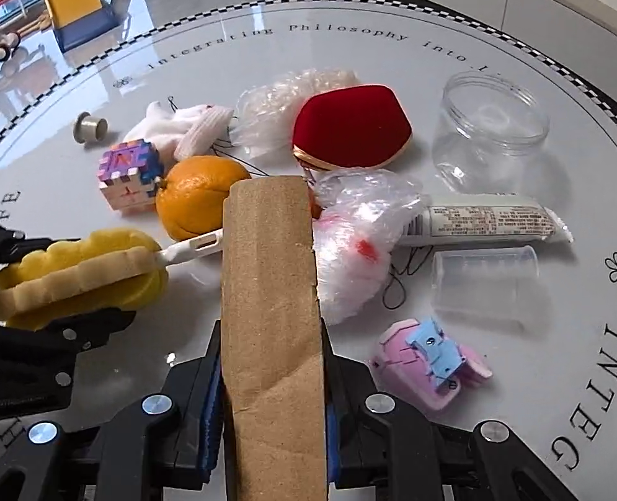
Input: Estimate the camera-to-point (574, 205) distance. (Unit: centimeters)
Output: 24.1 cm
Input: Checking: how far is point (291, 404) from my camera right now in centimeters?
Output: 8.5 cm
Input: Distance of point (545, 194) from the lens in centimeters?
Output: 24.8 cm
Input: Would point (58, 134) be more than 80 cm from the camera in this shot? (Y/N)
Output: N
